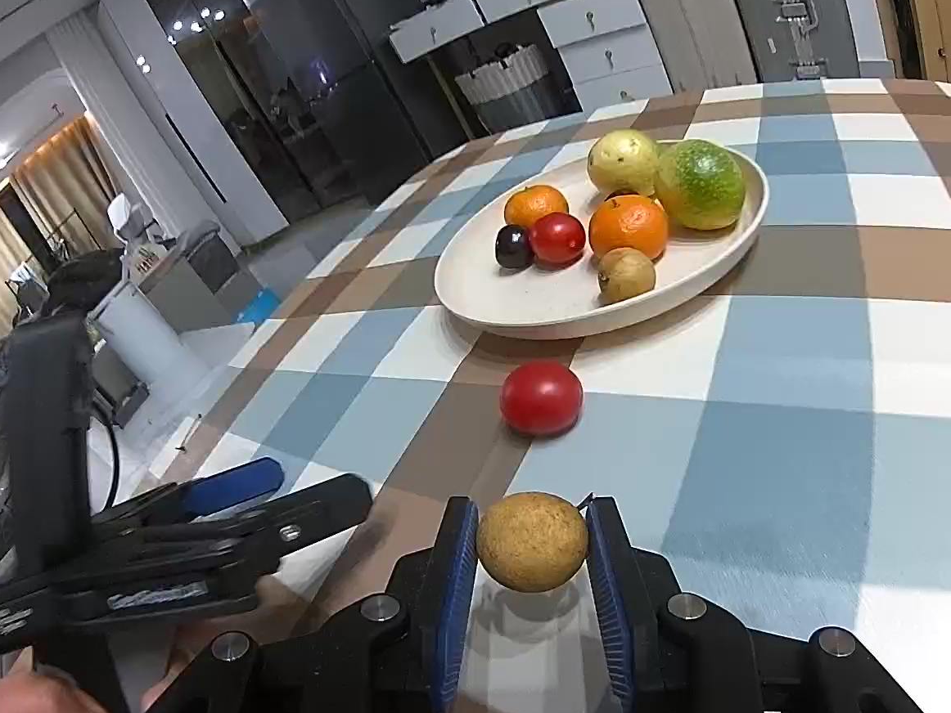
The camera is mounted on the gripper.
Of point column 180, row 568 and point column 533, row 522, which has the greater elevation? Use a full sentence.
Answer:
Of point column 180, row 568 and point column 533, row 522, point column 180, row 568 is higher.
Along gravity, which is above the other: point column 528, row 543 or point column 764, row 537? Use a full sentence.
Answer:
The one that's higher is point column 528, row 543.
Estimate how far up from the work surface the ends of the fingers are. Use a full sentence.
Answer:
To bring its tips level with the work surface, the hand must descend 1.6 inches.
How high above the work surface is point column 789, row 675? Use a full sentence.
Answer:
Point column 789, row 675 is 2.4 inches above the work surface.
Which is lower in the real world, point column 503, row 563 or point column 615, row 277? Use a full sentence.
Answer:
Of point column 503, row 563 and point column 615, row 277, point column 615, row 277 is lower.
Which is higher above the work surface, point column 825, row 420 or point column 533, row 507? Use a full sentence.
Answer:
Of point column 825, row 420 and point column 533, row 507, point column 533, row 507 is higher.
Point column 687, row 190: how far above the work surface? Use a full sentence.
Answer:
Measured up from the work surface, point column 687, row 190 is at 1.4 inches.
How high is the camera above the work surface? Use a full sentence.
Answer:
The lens's height over the work surface is 5.8 inches.
